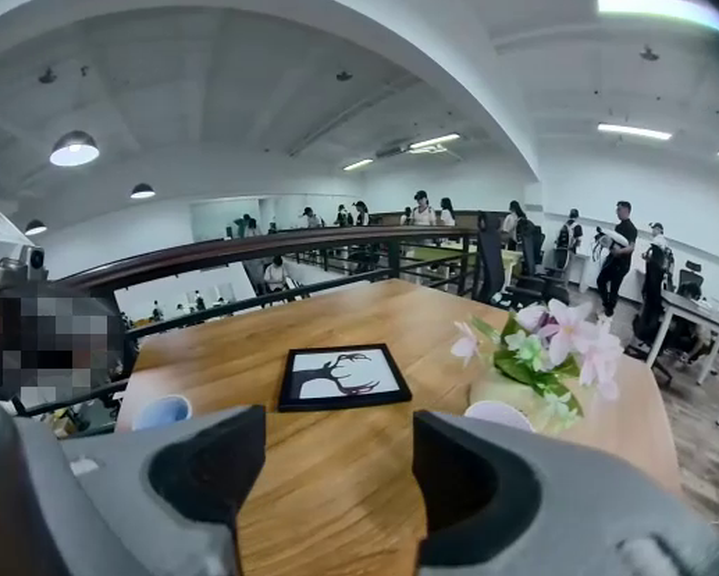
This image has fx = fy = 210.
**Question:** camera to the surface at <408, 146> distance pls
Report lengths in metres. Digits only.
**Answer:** 4.585

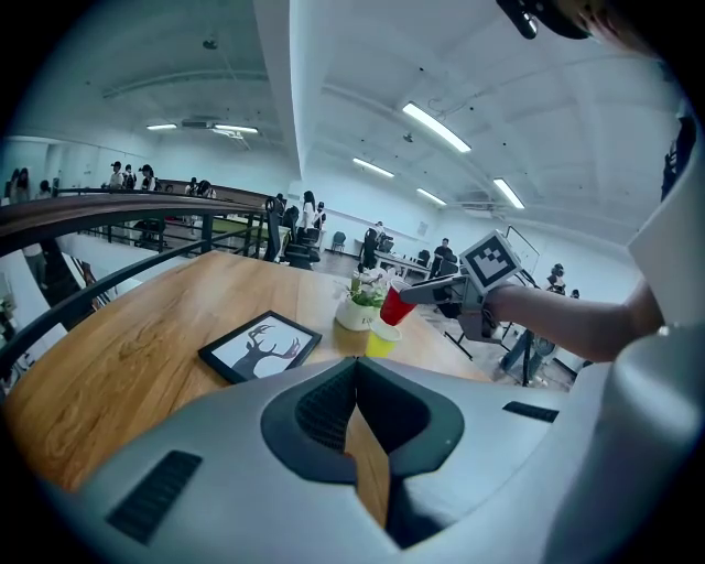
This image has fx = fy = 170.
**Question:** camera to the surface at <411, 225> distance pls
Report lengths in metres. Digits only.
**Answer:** 6.021

